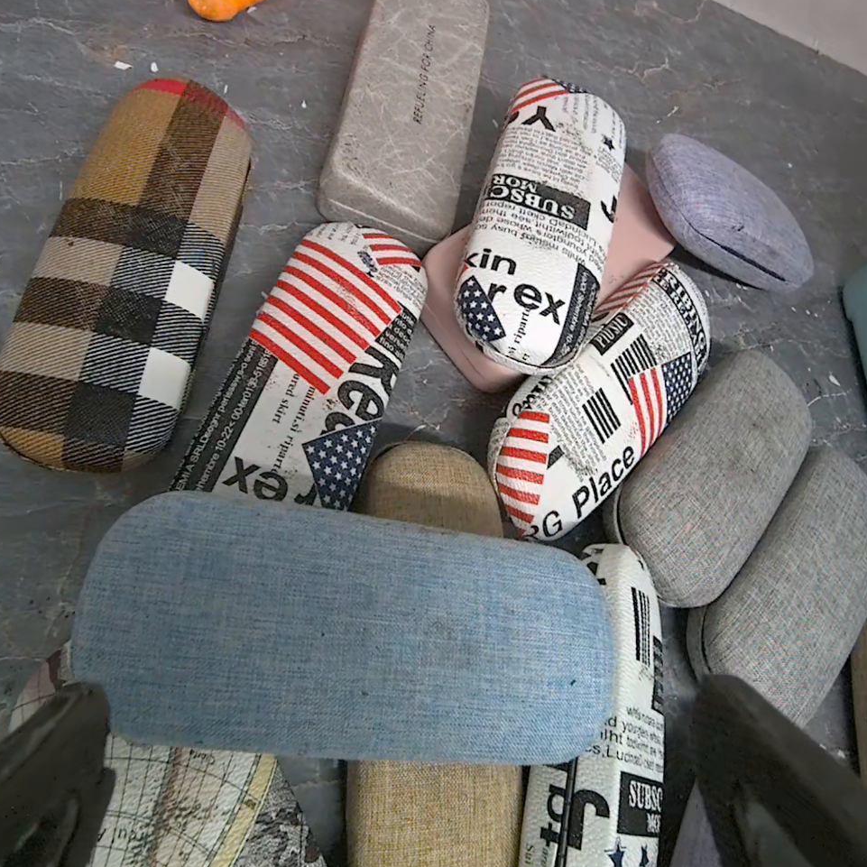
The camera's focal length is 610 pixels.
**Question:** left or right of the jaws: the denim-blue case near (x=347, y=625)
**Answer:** left

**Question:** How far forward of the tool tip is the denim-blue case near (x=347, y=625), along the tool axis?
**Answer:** 0.056 m

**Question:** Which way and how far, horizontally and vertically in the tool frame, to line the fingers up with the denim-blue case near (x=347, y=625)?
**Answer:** 0.015 m left, 0.040 m down

